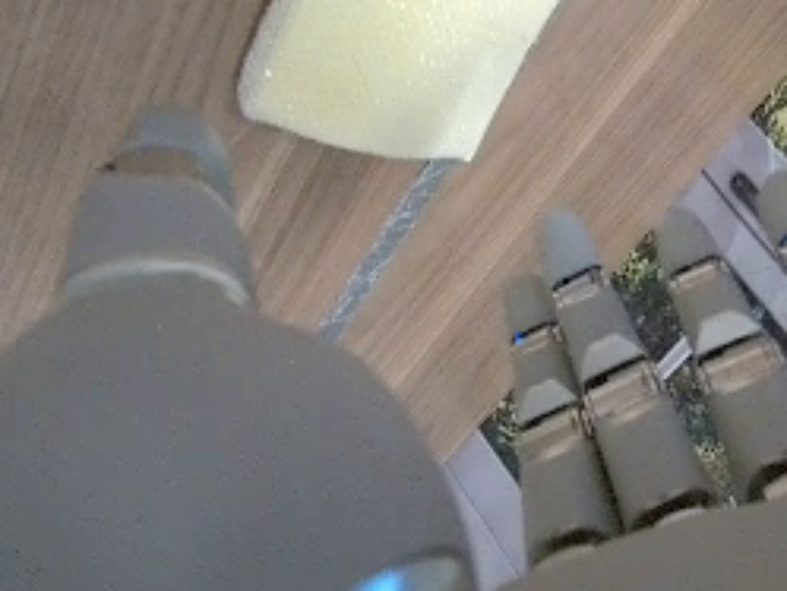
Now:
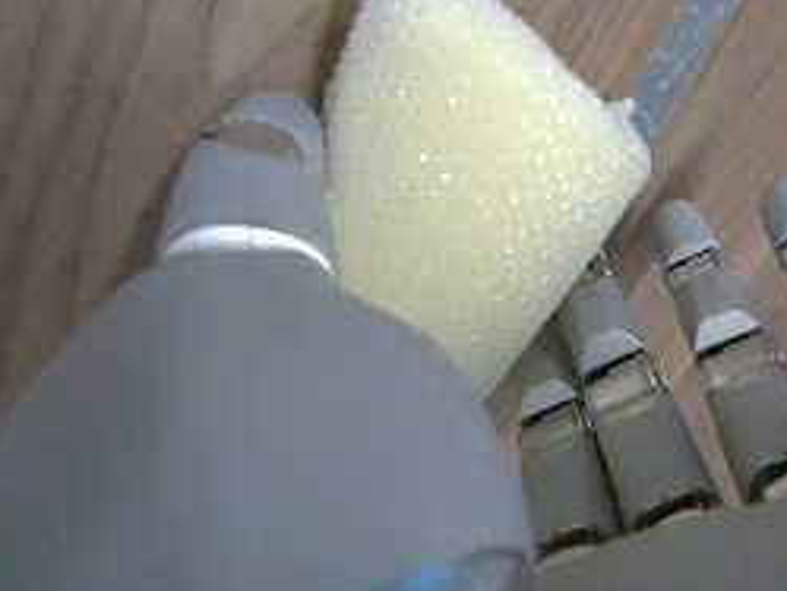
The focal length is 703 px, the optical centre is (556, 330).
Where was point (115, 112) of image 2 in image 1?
[238, 7]
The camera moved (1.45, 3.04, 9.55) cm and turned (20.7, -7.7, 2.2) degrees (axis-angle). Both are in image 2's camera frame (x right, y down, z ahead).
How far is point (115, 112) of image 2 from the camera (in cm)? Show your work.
Match in image 1: (238, 7)
Lens distortion: small, but non-square pixels can throw off triangulation
Depth by eye ~ 11.8 cm
